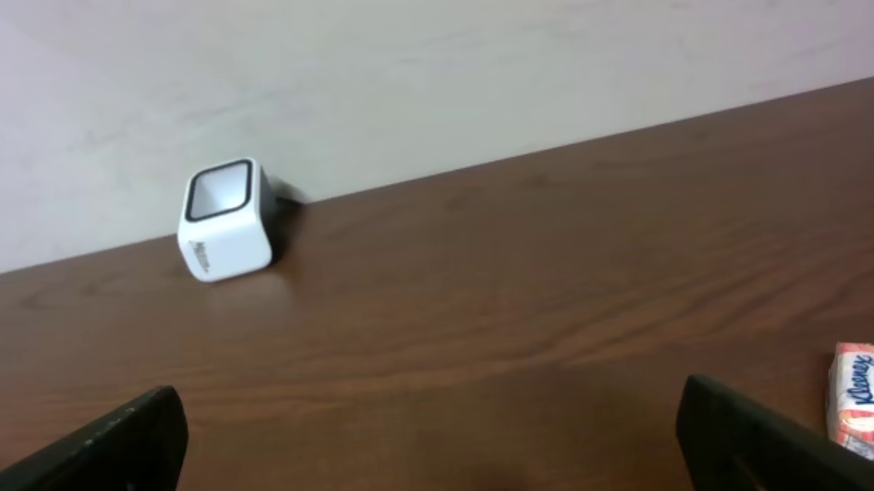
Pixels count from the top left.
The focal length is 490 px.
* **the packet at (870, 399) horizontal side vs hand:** right
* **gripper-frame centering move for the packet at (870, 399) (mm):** right 202, down 83
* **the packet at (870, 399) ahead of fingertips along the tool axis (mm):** 102
